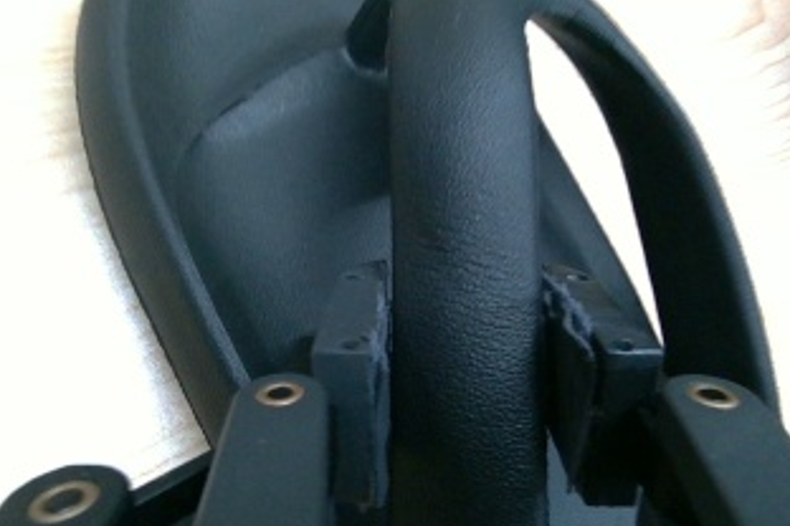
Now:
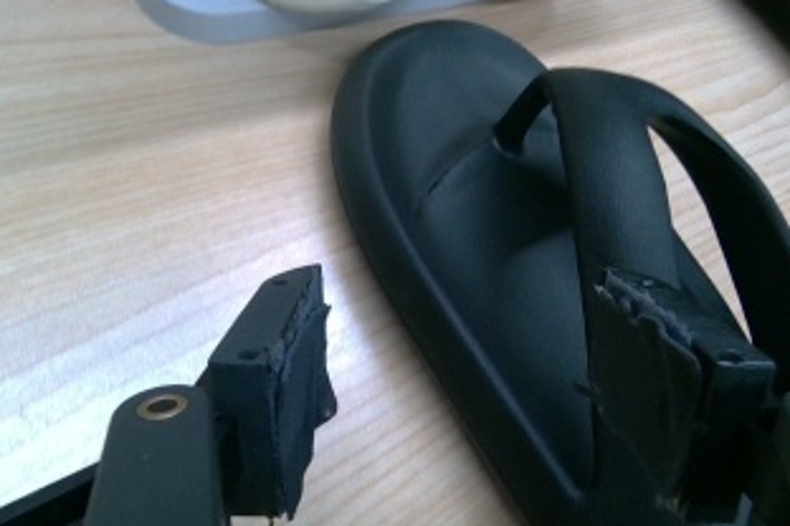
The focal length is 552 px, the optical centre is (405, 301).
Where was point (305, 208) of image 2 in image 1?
[41, 124]
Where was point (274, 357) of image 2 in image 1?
on the gripper
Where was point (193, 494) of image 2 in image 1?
on the gripper
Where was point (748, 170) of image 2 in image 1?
[673, 107]
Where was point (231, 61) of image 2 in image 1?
out of view
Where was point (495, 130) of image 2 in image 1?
[345, 33]
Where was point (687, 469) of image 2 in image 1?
on the gripper
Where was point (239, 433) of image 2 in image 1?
on the gripper
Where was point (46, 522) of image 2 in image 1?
on the gripper
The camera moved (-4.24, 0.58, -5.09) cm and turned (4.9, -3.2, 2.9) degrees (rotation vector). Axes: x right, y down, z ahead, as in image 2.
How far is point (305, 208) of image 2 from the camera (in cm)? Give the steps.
Same point in image 1: (41, 124)
Lens distortion: small
With the camera's turn undone = (41, 124) rotated by (-4.9, 3.2, -2.9) degrees = (84, 197)
Shift in x = 84 - 305 = -221 px
Pixels from centre = 84 - 405 = -321 px
Depth = (focal length * move right - pixels from centre * move ahead) / shift = (552 * (-4.24) - (-321) * (-5.09)) / (-221) = (-2340.48 - 1633.89) / (-221) = -3974.37 / (-221) = 18.0 cm
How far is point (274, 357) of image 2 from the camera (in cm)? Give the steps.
Same point in image 1: it moves with the camera, so can't triangulate
Depth: about 7.5 cm
